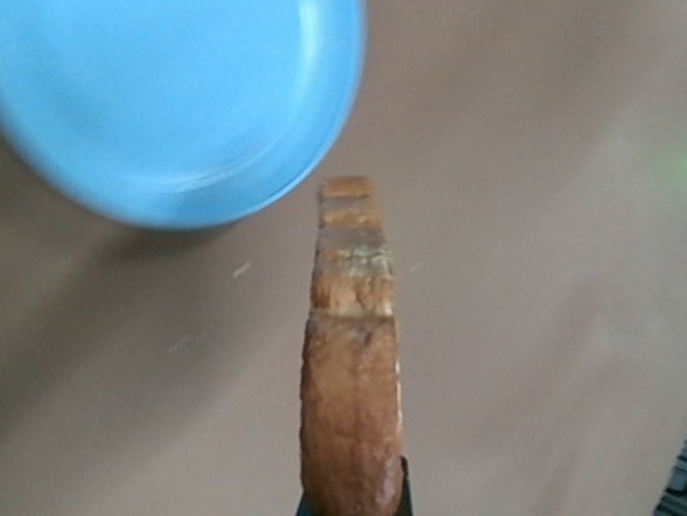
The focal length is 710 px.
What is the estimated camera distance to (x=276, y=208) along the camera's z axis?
425mm

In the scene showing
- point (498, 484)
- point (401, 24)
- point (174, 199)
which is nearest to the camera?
point (174, 199)

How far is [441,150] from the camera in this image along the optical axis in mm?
507

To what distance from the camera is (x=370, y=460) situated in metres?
0.13

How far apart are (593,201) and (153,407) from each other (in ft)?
1.45

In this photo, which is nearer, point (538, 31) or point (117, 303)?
point (117, 303)

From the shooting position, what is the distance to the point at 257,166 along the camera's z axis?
15.59 inches

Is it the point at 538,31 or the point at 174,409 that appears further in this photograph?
the point at 538,31

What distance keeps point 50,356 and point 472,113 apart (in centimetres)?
32.7

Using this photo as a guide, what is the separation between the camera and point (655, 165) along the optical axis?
715 millimetres

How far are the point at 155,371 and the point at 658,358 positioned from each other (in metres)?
0.62

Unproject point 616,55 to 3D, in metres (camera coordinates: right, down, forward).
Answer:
(0.255, -0.189, 0.631)

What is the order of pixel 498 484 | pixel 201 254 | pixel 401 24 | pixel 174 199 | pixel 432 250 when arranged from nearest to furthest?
pixel 174 199
pixel 201 254
pixel 401 24
pixel 432 250
pixel 498 484

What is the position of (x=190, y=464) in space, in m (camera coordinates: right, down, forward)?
(-0.088, 0.119, 0.422)

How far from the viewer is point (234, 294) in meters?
0.42

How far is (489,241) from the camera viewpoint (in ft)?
1.84

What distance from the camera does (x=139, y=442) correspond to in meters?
0.40

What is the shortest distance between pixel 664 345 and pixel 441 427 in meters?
0.38

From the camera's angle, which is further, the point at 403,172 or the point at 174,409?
the point at 403,172

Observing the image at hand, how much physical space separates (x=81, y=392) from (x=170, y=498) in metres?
0.09

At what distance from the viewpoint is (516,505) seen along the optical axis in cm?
65.8

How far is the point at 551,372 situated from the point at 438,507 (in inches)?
6.62

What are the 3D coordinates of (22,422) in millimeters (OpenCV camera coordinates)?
(-154, 79, 357)
